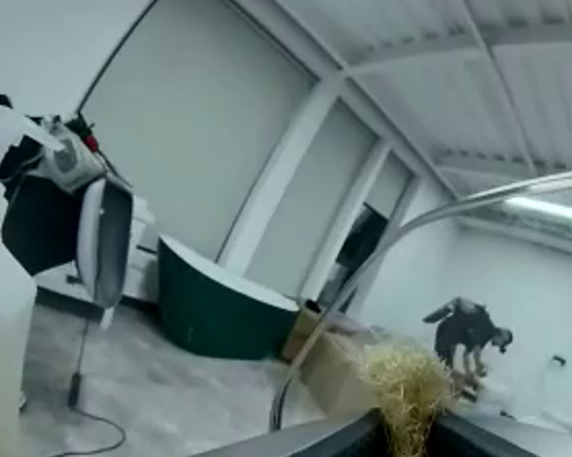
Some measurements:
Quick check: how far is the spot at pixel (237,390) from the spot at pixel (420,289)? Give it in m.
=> 3.592 metres.
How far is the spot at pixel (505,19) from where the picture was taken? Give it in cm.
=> 151.7 centimetres.
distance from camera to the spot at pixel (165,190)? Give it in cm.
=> 275.0 centimetres.
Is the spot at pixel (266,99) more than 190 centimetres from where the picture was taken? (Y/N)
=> Y.
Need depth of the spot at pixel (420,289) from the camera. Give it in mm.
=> 4611 millimetres.
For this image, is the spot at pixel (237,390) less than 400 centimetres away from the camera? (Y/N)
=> Y.
